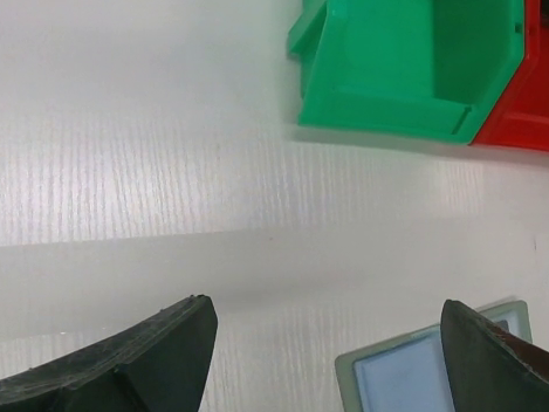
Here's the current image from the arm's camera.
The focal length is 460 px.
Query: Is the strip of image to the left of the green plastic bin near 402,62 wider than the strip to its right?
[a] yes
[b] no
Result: a
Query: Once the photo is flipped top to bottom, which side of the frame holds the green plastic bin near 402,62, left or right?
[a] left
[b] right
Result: b
